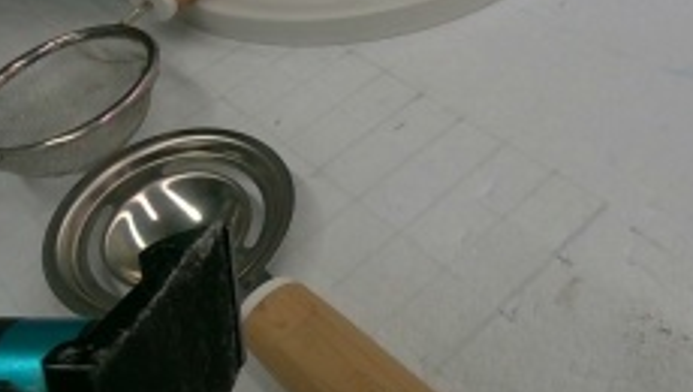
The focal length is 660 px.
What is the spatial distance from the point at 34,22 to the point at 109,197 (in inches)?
5.85

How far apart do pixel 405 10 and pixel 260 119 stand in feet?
0.224

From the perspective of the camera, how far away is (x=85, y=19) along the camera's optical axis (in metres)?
0.306

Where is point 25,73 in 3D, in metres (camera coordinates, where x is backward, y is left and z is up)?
(-0.256, 0.117, 0.044)

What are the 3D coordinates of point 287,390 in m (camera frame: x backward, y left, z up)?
(-0.153, 0.013, -0.046)

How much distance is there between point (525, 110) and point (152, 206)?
12.3 cm

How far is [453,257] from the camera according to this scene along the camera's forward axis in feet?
0.602

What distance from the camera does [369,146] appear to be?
0.219 m

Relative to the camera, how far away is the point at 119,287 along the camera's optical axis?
7.32 inches

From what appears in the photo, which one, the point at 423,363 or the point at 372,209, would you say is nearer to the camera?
the point at 423,363

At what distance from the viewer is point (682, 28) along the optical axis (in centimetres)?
22.8

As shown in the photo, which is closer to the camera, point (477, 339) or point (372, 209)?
point (477, 339)

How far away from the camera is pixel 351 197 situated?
20.6cm

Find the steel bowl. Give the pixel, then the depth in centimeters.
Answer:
(167, 215), 20.2 centimeters

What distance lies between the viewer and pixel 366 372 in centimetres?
14.5

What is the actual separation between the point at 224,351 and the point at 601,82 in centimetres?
17.1

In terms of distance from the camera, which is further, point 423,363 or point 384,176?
point 384,176

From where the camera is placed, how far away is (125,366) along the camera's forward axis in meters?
0.070
